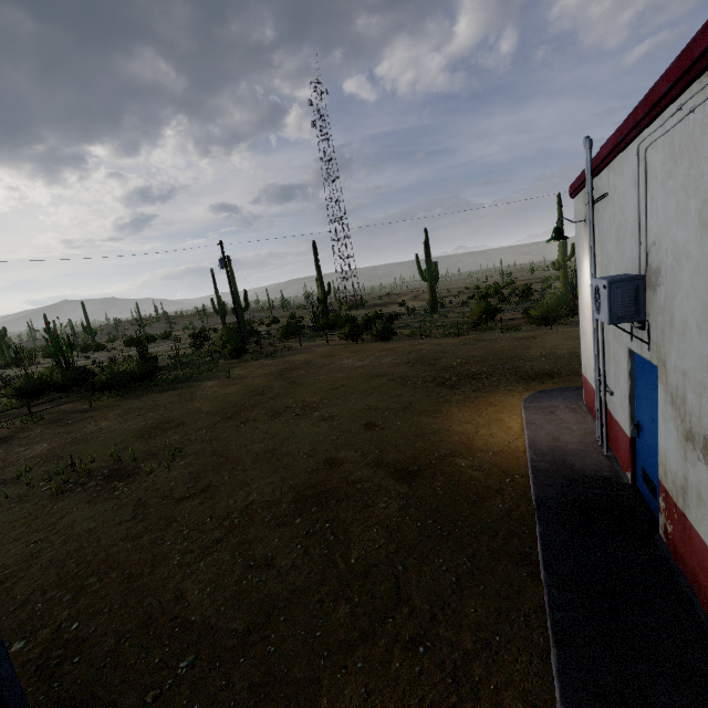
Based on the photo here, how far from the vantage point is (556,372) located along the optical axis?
37.4 ft

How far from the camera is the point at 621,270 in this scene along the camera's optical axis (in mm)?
5074

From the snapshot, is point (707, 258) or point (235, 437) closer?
point (707, 258)

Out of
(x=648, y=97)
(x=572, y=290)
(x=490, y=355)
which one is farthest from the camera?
(x=572, y=290)

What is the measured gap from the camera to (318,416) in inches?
429

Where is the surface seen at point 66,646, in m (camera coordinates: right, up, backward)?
(-3.45, -3.51, -4.25)

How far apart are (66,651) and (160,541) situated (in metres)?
1.81

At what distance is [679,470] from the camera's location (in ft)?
12.2

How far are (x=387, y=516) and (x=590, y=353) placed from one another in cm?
551

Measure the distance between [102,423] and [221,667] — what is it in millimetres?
13465

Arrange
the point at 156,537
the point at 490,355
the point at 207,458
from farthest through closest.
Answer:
the point at 490,355
the point at 207,458
the point at 156,537

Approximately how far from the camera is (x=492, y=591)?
405 cm

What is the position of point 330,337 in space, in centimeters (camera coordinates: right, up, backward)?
(-214, 144, -3181)

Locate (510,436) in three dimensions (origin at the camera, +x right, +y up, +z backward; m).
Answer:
(3.43, -1.81, -7.76)

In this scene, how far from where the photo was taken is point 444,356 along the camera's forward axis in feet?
52.8

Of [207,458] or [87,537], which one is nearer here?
[87,537]

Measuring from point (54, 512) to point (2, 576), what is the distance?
1949 mm

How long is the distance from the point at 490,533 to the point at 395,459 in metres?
2.68

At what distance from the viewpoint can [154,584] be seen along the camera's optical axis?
5012mm

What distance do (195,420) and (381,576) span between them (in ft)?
32.9

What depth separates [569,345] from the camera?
47.9ft

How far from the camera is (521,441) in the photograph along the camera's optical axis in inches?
294
